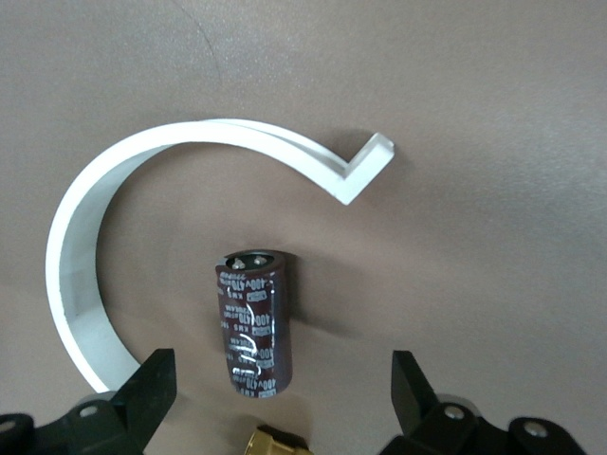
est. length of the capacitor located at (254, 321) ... 0.066 metres.
